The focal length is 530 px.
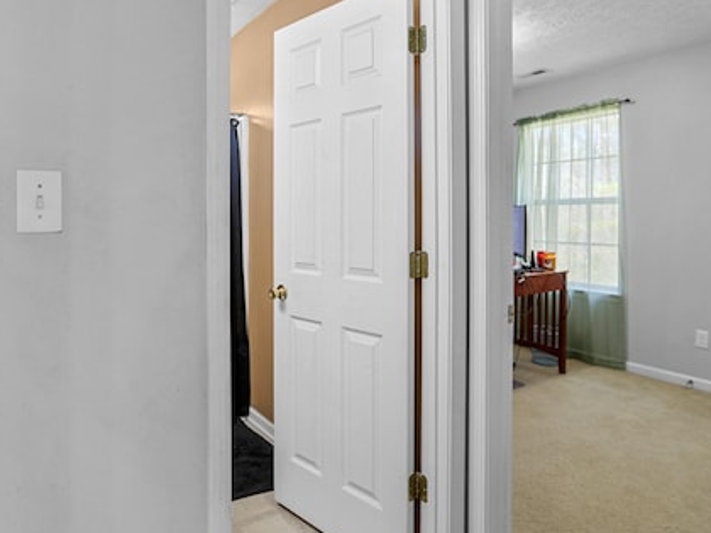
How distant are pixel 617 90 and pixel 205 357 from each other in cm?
442

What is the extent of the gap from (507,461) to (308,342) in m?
0.82

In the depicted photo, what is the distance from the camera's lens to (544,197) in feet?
16.6

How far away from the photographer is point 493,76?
5.36 ft

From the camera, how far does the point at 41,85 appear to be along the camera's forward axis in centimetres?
99

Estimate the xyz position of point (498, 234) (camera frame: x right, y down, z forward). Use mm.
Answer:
(439, -104, 1682)

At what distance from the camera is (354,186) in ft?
6.27

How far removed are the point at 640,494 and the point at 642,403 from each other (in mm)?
1412

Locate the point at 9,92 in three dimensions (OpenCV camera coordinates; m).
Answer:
(-0.67, -0.34, 0.96)

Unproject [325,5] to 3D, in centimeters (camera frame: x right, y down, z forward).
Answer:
(-14, -118, 233)

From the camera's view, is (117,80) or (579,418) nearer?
(117,80)

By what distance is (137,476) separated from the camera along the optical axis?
113 centimetres

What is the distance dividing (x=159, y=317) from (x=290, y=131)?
1.23 metres

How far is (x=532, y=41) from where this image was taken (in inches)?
150

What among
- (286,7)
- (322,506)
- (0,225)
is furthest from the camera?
(286,7)

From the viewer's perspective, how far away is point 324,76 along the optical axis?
1.98 metres

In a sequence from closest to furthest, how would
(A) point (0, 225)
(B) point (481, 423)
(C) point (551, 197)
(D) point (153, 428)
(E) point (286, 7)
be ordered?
(A) point (0, 225)
(D) point (153, 428)
(B) point (481, 423)
(E) point (286, 7)
(C) point (551, 197)

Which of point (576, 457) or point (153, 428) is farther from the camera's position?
point (576, 457)

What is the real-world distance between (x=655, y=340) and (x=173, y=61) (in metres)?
4.35

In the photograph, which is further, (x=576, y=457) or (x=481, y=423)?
(x=576, y=457)

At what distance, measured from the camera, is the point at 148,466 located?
1.14 metres

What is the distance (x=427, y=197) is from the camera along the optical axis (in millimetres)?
1727

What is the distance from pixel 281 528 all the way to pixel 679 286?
11.6ft
